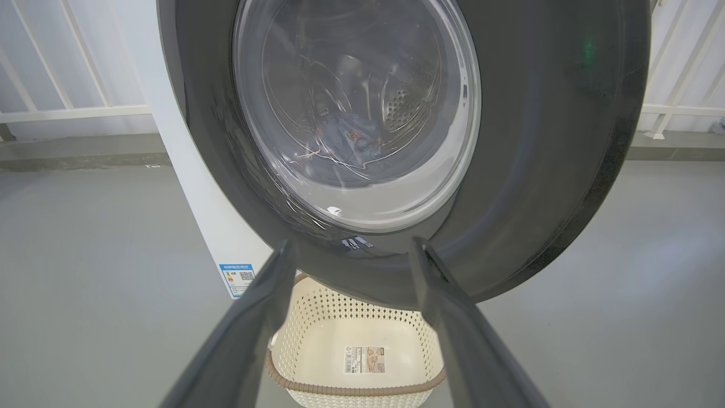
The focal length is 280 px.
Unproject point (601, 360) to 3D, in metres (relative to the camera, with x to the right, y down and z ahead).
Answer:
(0.439, 0.297, 0.481)

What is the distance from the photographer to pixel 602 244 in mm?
733

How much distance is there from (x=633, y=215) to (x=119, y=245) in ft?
5.039

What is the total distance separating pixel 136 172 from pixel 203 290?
0.715 meters

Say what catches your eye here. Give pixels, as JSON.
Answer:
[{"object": "door", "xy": [537, 141]}, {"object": "clothes", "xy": [349, 135]}]

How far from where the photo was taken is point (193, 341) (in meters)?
0.523

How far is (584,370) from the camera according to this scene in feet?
1.536

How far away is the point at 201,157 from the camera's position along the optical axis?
1.190 feet

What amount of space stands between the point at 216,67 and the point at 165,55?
0.173 ft

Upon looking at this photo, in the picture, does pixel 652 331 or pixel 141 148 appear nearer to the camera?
pixel 652 331

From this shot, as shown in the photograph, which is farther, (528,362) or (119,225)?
(119,225)

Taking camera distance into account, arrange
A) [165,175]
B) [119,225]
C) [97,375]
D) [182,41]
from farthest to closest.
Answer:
1. [165,175]
2. [119,225]
3. [97,375]
4. [182,41]

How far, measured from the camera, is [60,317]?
21.89 inches

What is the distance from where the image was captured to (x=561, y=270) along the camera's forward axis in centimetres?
65.8

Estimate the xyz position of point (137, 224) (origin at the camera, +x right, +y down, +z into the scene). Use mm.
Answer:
(-668, 77, 799)

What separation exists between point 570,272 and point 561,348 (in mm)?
225

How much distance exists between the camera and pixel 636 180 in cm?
102.6

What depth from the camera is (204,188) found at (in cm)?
42.4
